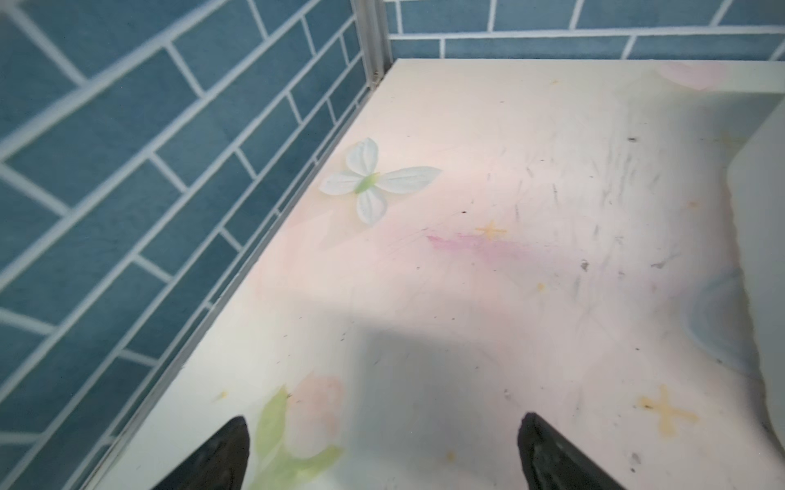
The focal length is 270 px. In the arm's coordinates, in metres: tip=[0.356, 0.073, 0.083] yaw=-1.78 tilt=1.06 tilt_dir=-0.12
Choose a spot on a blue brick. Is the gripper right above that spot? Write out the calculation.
Blue brick: at (121, 215)
Where the gripper would land: (402, 436)
Offset right in the image: about -0.190 m
Offset up in the image: about 0.129 m
Image right, in the arm's axes = (cos(yaw), sin(yaw)) = (cos(-1.78), sin(-1.78)) = (-0.208, -0.978)
Image up, in the arm's axes = (-sin(yaw), cos(yaw)) = (0.978, -0.208)
Move = offset right * image right + offset up * image up = -0.190 * (-0.208, -0.978) + 0.129 * (0.978, -0.208) = (0.166, 0.159) m
Target = tip + move = (0.356, 0.073) + (0.166, 0.159) = (0.522, 0.232) m
Distance to move = sqrt(0.166^2 + 0.159^2) = 0.230 m
Lined up (within 0.02 m)? 0.230 >= 0.02, so no
